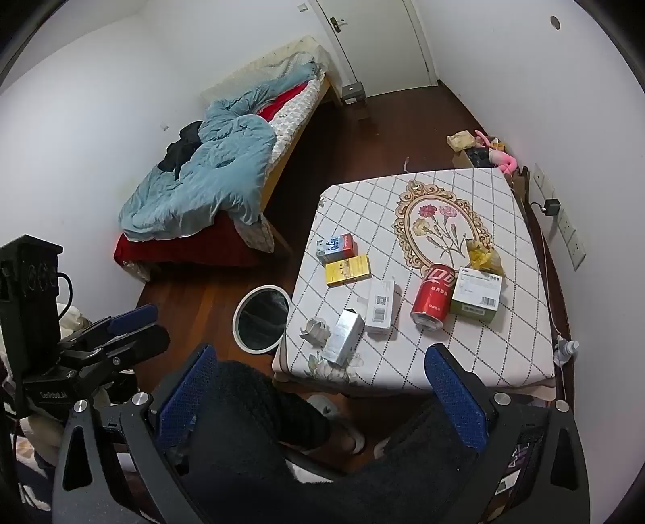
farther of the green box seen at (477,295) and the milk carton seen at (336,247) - The milk carton
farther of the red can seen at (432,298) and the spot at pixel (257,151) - The spot at pixel (257,151)
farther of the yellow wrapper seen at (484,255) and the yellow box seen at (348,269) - The yellow box
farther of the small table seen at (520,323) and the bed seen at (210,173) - The bed
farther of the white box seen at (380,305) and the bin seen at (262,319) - The bin
